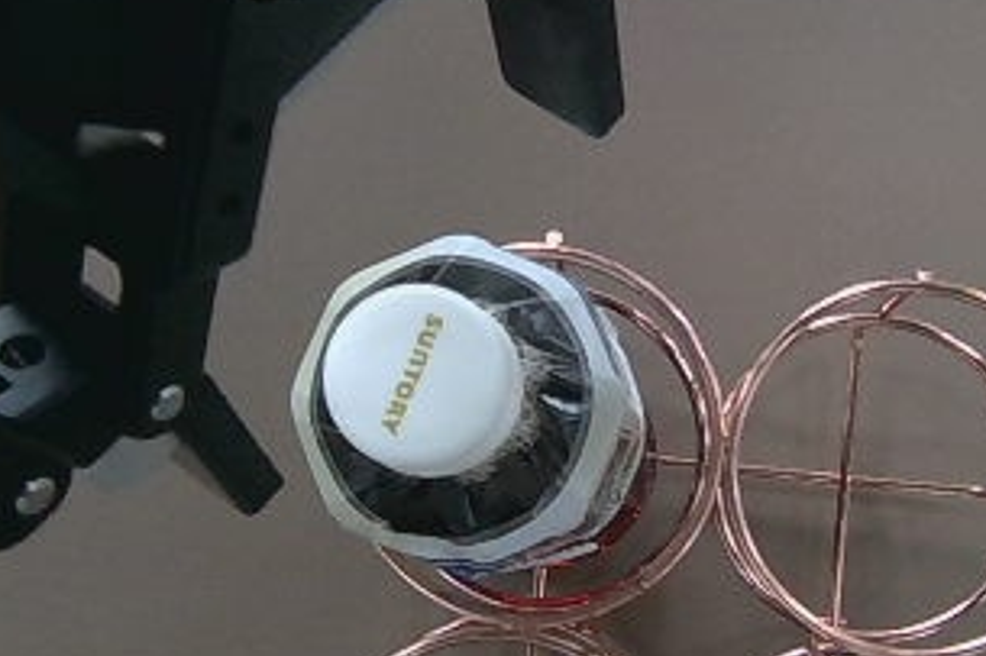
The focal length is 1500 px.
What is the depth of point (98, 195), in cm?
17.2
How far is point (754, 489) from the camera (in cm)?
45.8
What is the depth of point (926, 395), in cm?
46.5
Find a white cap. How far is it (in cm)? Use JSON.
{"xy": [421, 373], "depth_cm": 25.3}
